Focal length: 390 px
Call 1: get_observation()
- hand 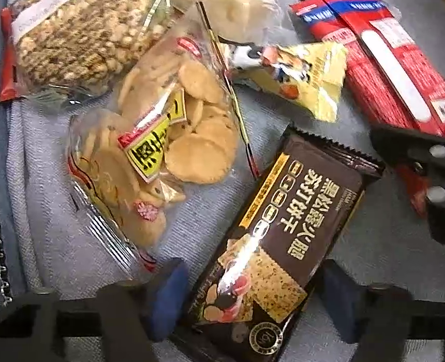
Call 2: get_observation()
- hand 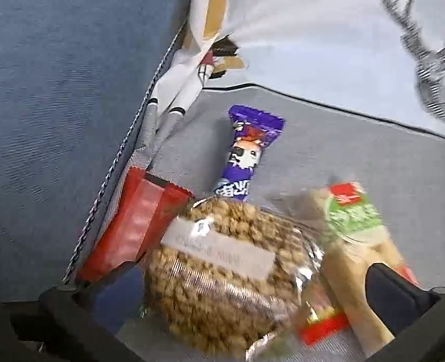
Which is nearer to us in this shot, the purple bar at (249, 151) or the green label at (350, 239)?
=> the green label
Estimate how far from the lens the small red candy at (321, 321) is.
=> 19.4cm
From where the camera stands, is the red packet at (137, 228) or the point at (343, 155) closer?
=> the red packet at (137, 228)
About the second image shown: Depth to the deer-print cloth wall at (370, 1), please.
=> 36.7cm
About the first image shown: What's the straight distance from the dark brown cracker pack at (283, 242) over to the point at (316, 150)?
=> 4.5cm
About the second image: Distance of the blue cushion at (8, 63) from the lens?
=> 12.1cm
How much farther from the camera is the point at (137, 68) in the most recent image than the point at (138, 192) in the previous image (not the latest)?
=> 8.9cm
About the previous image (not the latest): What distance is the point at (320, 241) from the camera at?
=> 15.8cm
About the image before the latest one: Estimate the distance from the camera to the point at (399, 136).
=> 16.2cm
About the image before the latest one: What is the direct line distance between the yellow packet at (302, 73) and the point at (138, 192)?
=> 9.1cm
